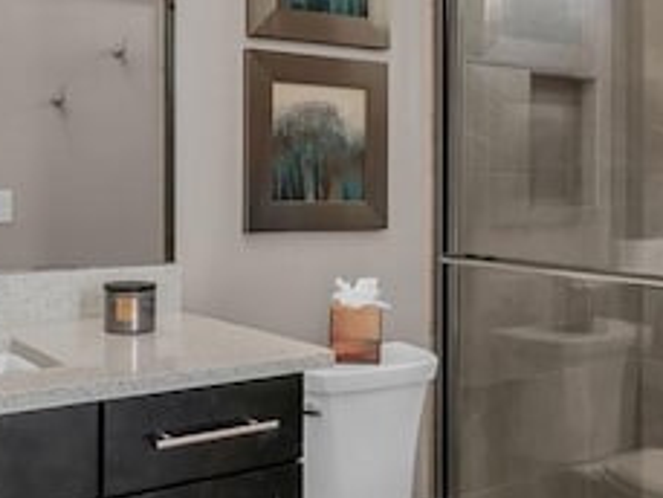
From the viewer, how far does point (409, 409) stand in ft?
6.59

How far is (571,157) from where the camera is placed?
2.24 metres

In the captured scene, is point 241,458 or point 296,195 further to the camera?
point 296,195

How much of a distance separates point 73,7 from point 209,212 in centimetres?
55

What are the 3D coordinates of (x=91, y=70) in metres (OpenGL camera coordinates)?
(-0.52, 0.38, -1.86)

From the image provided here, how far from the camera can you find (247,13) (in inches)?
81.4

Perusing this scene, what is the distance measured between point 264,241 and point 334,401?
0.45 m

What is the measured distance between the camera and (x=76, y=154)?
6.06 feet

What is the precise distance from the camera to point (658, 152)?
206cm

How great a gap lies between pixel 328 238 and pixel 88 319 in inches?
26.6

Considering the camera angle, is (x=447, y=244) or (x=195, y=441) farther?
(x=447, y=244)

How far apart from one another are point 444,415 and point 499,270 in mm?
439

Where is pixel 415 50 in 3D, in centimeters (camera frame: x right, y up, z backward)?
(22, 53, -240)

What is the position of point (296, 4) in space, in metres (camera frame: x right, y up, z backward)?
(-0.09, 0.59, -2.13)

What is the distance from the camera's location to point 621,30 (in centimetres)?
214

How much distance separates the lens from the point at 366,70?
2.28 m

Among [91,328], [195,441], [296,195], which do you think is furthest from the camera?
[296,195]

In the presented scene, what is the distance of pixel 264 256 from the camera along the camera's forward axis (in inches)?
84.7

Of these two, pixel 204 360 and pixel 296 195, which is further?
pixel 296 195

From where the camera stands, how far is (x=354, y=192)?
228 cm

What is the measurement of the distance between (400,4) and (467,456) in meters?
1.22

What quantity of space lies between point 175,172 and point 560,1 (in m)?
1.04

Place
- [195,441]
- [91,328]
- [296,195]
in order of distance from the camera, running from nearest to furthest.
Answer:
[195,441] < [91,328] < [296,195]
